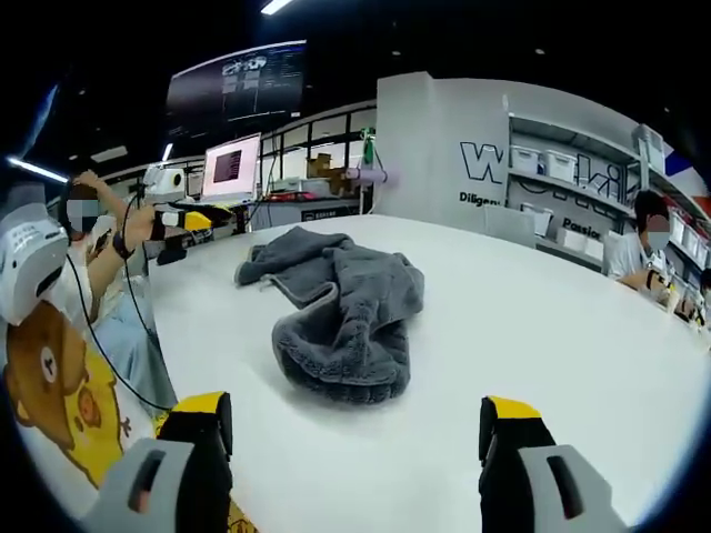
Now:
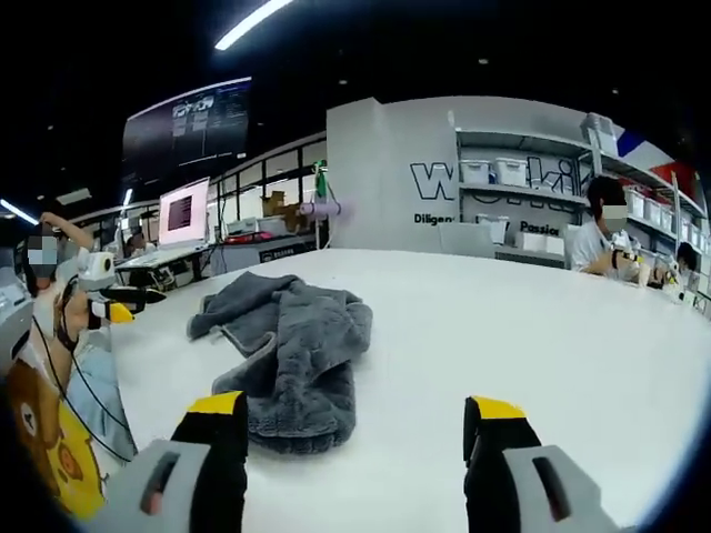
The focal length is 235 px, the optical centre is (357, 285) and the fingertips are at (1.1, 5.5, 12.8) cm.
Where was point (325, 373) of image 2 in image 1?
[383, 327]
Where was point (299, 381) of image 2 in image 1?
[367, 328]
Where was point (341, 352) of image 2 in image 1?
[401, 309]
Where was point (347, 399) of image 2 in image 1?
[403, 354]
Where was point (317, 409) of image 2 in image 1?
[379, 358]
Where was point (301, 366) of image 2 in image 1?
[370, 315]
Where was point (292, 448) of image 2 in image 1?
[349, 396]
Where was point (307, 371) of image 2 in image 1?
[372, 321]
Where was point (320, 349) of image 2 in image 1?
[386, 301]
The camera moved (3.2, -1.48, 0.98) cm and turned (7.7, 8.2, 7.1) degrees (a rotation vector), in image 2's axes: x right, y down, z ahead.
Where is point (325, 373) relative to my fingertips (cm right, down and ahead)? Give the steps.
Same point in image 1: (383, 327)
Lens distortion: too large to triangulate
Depth by eye: about 21.6 cm
Right of the camera: about -3.1 cm
Down from the camera: about 8.6 cm
From the fingertips = (right, down, depth) - fingertips = (-3.1, 8.6, 21.6) - (1.1, 5.5, 12.8) = (-4.2, 3.1, 8.8) cm
Is that point where the fingertips would close? no
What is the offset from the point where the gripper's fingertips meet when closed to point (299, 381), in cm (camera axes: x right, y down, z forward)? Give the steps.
Same point in image 1: (367, 328)
Lens distortion: too large to triangulate
Depth by eye: about 16.1 cm
Right of the camera: about -4.3 cm
Down from the camera: about 7.2 cm
From the fingertips = (right, down, depth) - fingertips = (-4.3, 7.2, 16.1) - (1.1, 5.5, 12.8) = (-5.4, 1.7, 3.3) cm
Is that point where the fingertips would close? no
